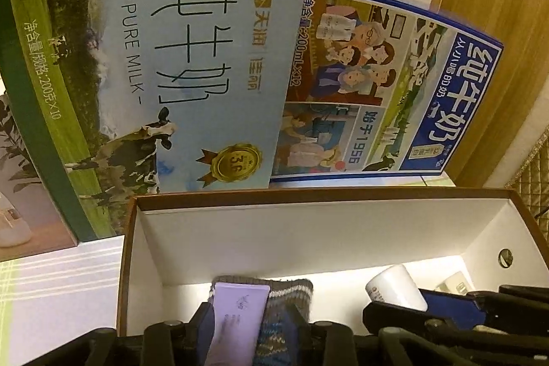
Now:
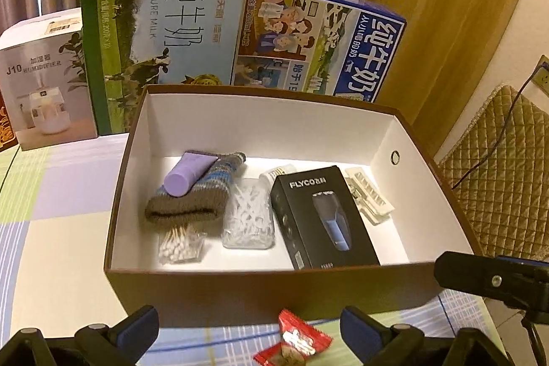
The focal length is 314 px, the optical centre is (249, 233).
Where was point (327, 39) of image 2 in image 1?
[412, 73]
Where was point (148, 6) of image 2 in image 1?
[118, 32]
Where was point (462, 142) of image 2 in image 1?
[521, 174]
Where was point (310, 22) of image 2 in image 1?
[393, 47]
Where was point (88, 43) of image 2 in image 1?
[22, 116]
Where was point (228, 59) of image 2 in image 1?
[274, 119]
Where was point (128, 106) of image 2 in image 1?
[114, 203]
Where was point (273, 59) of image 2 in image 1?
[336, 106]
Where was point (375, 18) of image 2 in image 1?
[472, 42]
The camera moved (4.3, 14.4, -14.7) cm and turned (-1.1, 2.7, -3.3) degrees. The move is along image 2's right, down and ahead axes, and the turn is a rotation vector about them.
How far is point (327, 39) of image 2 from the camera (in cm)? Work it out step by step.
In image 1: (412, 73)
Lens distortion: too large to triangulate
Depth ~ 41.4 cm
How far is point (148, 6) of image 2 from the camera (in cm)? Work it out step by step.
In image 1: (118, 32)
Lens distortion: too large to triangulate
Depth ~ 28.6 cm
